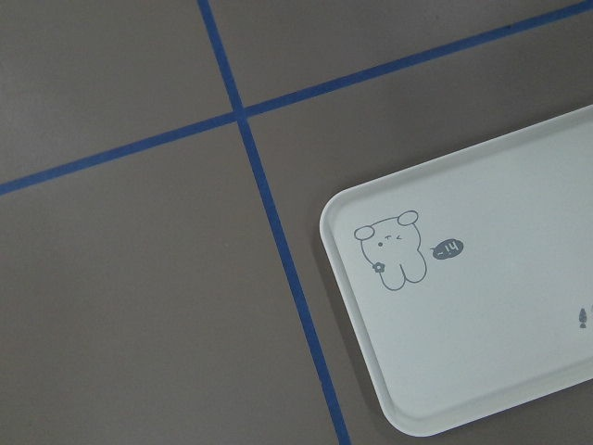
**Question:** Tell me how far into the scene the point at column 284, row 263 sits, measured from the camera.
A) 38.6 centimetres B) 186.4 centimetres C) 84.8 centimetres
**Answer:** A

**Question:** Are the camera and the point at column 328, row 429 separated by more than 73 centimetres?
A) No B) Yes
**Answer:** A

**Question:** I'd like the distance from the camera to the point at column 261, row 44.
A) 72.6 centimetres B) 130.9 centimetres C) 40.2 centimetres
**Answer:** C

